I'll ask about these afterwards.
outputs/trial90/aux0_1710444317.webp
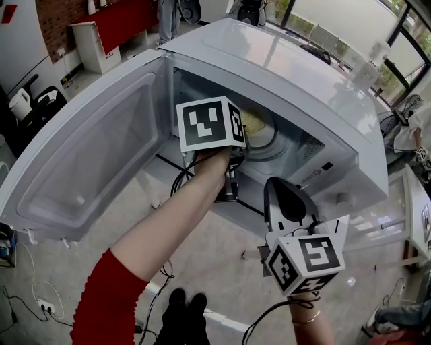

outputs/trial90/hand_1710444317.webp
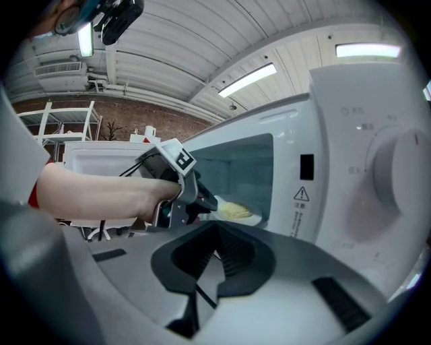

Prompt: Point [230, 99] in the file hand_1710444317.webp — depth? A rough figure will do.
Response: 2.37 meters

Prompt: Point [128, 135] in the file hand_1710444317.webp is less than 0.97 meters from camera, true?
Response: No

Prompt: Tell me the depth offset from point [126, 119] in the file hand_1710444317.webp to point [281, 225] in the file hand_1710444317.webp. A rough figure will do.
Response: -1.51 meters

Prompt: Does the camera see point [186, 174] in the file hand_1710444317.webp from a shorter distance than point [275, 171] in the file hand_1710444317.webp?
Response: No

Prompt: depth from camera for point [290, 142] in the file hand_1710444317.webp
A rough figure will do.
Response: 0.07 meters

